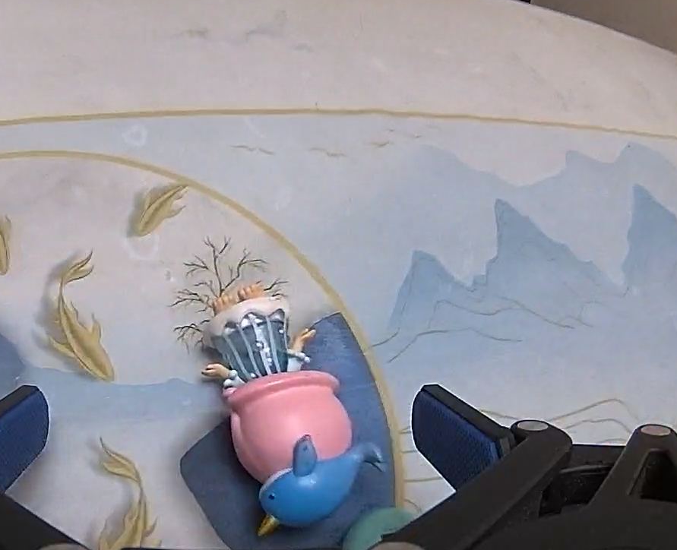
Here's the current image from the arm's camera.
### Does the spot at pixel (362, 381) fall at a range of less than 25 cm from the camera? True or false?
True.

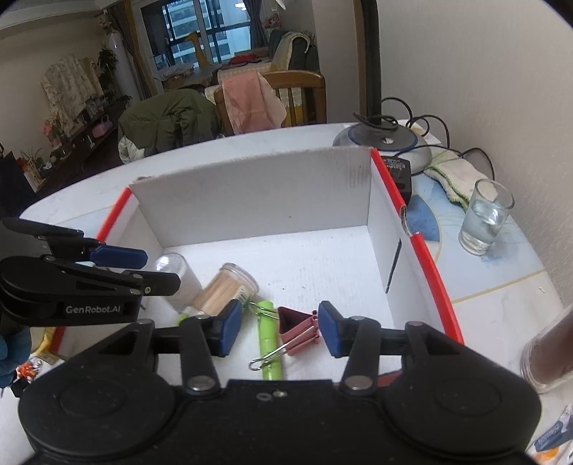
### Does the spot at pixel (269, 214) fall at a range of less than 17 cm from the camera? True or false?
False.

